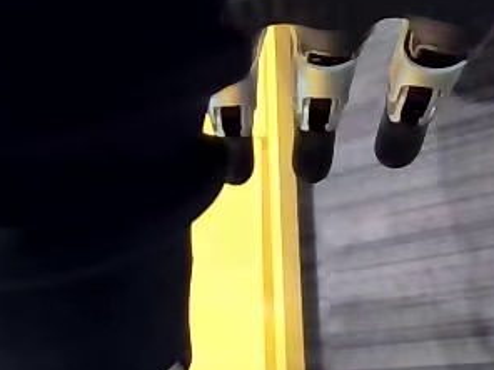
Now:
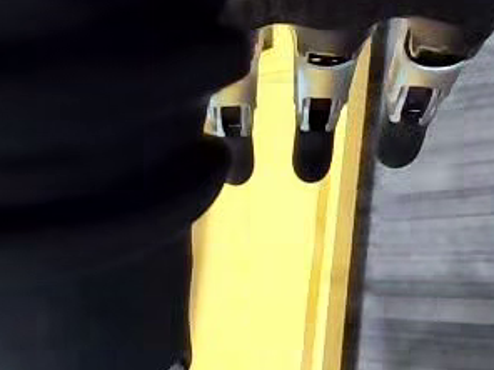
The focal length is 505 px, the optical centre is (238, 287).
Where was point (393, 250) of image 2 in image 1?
[343, 302]
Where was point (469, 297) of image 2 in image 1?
[424, 340]
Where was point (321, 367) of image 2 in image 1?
out of view
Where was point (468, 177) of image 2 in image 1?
[404, 224]
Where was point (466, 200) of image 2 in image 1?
[406, 246]
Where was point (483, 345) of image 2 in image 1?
out of view
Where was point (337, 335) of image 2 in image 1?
out of view
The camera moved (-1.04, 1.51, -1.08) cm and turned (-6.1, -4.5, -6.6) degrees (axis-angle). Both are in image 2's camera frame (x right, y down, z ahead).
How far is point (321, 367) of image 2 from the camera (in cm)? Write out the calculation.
Match in image 1: out of view, so can't triangulate
Depth ~ 46.4 cm
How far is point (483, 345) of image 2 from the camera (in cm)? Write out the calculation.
Match in image 1: out of view, so can't triangulate
Depth ~ 58.0 cm
